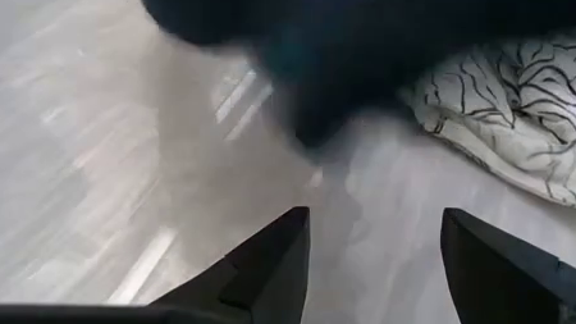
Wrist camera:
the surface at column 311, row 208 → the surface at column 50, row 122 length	4.2 in.
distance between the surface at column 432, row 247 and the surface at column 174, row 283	4.0 in.
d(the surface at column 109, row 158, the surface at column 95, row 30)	2.8 in.
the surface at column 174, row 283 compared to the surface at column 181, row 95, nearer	The surface at column 174, row 283.
